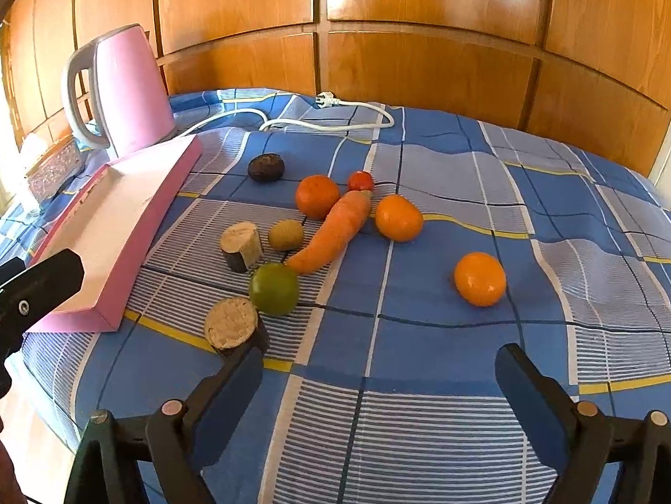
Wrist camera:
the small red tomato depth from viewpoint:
27.8 centimeters
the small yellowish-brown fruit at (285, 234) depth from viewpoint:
22.0 centimeters
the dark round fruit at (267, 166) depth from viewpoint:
29.5 centimeters
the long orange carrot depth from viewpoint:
22.2 centimeters
